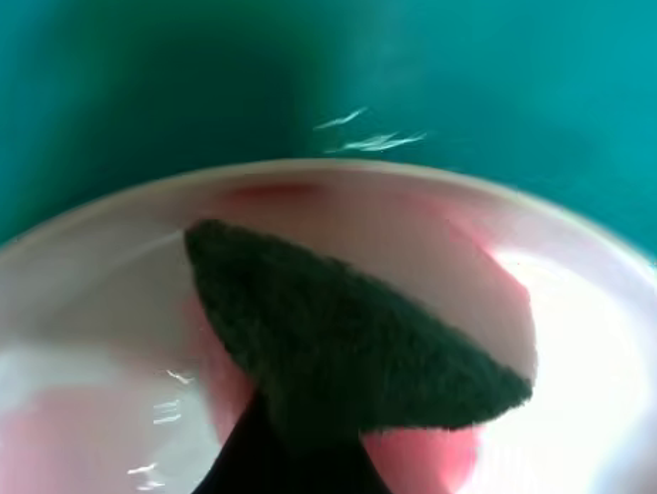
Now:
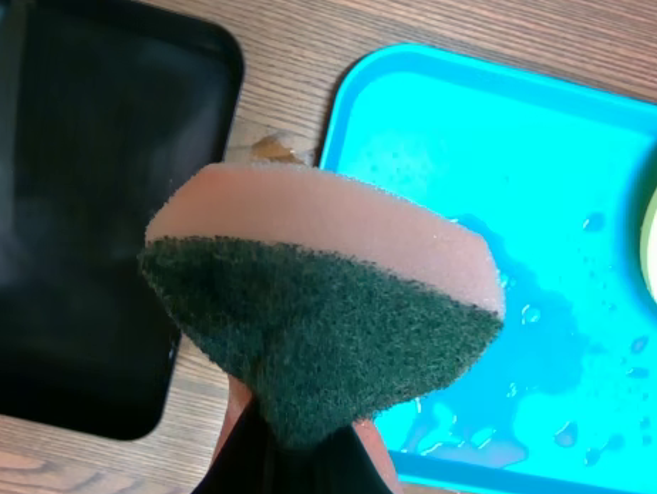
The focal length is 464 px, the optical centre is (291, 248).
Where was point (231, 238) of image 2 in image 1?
moved
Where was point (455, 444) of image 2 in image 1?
out of view
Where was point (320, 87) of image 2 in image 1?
out of view
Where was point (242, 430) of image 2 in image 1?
on the gripper
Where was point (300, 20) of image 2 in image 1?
out of view
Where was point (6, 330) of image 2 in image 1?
out of view
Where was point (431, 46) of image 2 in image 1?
out of view
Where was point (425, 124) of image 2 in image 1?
out of view
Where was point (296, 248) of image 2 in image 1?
moved
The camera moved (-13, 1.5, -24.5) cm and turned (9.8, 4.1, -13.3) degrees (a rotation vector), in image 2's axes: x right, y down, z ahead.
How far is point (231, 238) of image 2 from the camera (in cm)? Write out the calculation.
Same point in image 1: it moved, so can't triangulate
Depth: about 6.0 cm
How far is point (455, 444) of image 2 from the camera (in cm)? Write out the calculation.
Same point in image 1: out of view, so can't triangulate
Depth: about 36.2 cm
